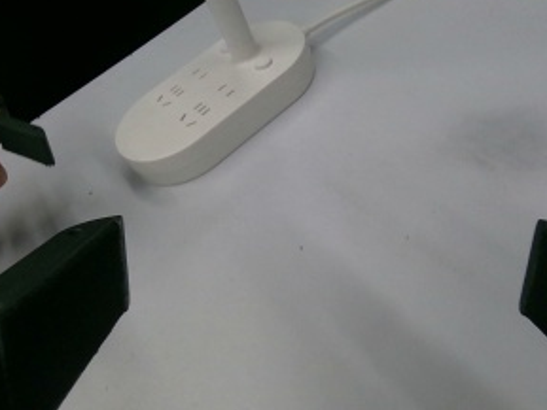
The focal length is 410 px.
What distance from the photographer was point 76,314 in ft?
0.249

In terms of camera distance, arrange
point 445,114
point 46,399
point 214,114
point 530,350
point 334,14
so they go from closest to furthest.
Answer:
point 46,399 → point 530,350 → point 445,114 → point 214,114 → point 334,14

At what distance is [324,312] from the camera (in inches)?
8.58

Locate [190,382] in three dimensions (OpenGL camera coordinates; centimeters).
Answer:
(-4.4, -9.5, -22.1)

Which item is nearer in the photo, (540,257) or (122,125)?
(540,257)

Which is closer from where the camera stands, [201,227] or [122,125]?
[201,227]

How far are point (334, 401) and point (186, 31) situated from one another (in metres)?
0.432

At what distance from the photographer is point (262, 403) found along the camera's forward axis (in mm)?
202

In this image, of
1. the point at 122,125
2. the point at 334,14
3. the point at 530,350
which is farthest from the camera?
the point at 334,14

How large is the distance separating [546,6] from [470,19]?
52 mm

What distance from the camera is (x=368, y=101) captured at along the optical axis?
303 millimetres

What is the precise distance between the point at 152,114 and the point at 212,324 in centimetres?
18.3

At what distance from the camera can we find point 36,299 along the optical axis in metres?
0.066

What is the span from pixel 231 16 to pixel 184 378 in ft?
0.818

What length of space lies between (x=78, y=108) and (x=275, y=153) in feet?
0.880

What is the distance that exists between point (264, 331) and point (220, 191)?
114mm

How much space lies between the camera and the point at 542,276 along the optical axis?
0.085 m

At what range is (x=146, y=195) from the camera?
0.325m

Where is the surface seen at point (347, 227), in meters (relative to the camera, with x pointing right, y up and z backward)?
(0.044, -0.013, -0.244)

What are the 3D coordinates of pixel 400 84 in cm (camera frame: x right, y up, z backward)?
(9.5, 9.0, -30.3)

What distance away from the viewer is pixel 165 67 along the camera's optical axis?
0.442m

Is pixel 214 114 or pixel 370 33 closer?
pixel 214 114

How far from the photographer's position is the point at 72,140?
1.359 ft
